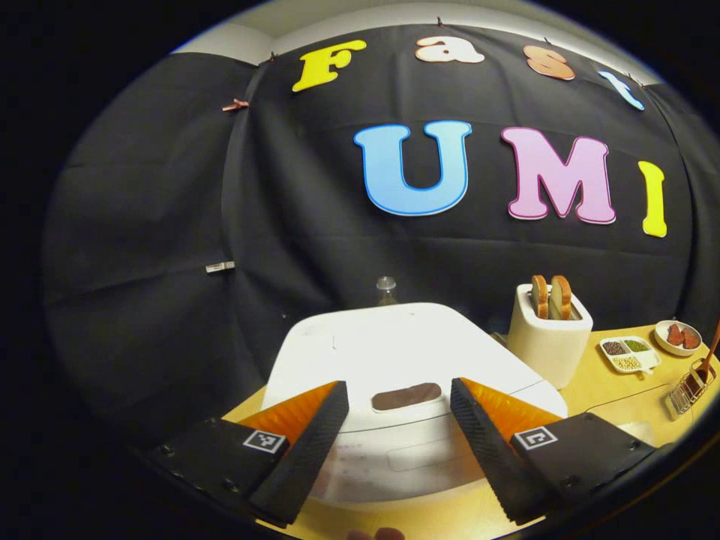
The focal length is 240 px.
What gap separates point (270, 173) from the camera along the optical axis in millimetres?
714

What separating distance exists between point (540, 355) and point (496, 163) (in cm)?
52.0

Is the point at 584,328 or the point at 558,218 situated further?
the point at 558,218

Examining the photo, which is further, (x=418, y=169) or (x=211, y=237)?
(x=211, y=237)

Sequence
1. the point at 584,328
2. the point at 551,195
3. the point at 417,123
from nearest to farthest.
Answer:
the point at 584,328 < the point at 551,195 < the point at 417,123

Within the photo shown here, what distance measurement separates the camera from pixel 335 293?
2.387 feet

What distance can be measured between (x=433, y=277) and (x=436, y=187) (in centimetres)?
27.0

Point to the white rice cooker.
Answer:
(398, 352)

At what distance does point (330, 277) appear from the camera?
720 mm

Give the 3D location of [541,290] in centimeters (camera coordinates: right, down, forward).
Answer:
(29.5, 3.8, 30.9)

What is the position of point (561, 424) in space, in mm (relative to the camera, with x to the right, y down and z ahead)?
(78, 73, 50)

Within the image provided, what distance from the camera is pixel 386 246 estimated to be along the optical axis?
25.31 inches

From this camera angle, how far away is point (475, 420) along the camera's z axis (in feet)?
0.272

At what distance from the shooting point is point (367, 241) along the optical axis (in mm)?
658

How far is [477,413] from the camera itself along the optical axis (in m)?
0.086

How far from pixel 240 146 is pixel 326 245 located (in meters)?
0.574

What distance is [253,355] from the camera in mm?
830

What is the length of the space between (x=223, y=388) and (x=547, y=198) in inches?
49.18
